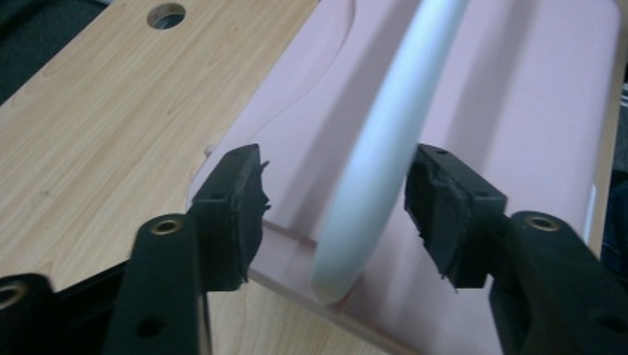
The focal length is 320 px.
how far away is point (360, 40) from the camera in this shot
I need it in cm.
20 centimeters
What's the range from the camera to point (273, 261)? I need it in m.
0.15 meters
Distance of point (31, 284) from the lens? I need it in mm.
62 millimeters
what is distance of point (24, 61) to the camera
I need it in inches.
51 inches
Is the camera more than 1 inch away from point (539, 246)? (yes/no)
Yes
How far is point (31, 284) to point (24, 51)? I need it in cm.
178 centimeters
